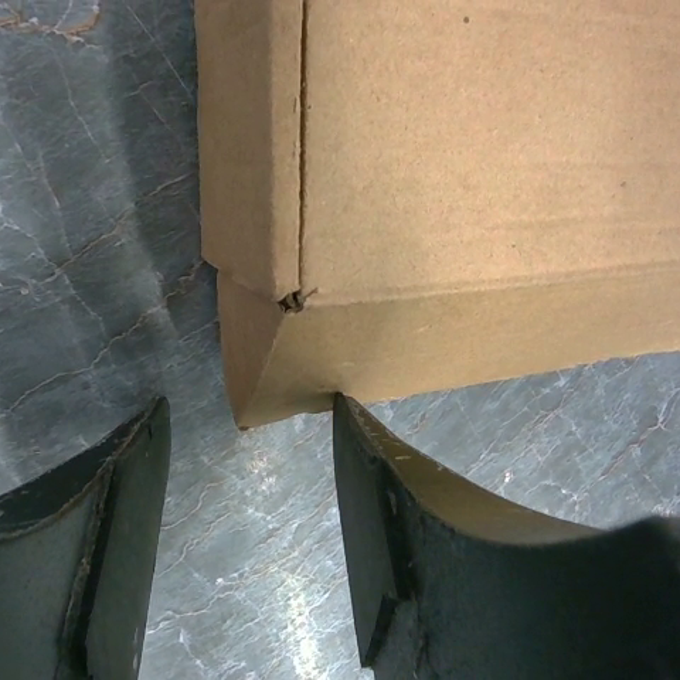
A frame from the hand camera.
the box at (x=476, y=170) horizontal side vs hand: right
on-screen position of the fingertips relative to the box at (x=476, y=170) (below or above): below
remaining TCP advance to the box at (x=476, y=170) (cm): 1.5
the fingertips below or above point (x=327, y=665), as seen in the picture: above
